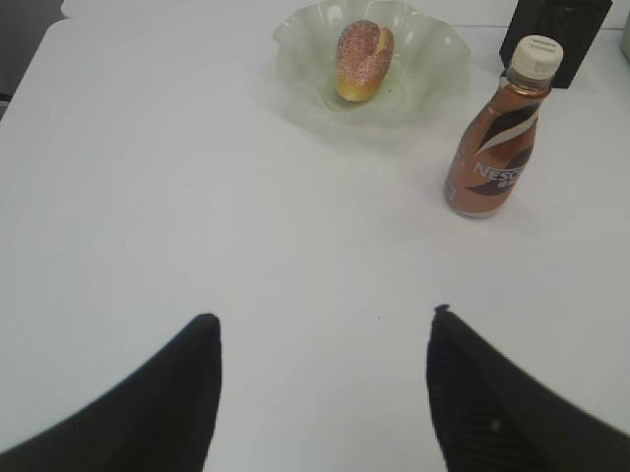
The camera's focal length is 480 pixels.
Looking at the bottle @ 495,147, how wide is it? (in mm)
46 mm

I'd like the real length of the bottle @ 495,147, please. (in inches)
6.3 in

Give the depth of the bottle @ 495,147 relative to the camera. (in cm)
38.6 cm

